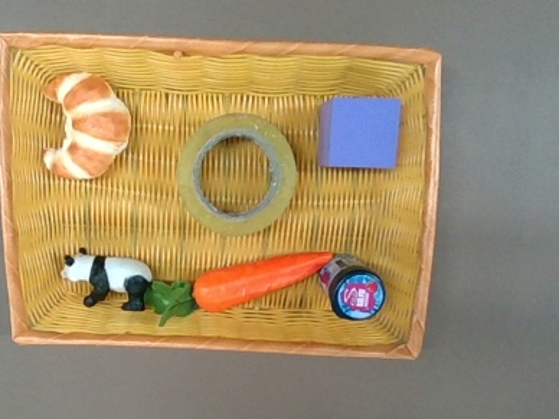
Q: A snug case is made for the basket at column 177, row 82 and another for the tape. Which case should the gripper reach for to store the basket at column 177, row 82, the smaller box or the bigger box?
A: the bigger box
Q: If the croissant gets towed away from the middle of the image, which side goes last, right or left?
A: right
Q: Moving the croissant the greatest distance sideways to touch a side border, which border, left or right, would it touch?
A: right
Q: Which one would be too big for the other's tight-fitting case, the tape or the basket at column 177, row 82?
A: the basket
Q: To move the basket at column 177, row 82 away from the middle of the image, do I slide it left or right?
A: left
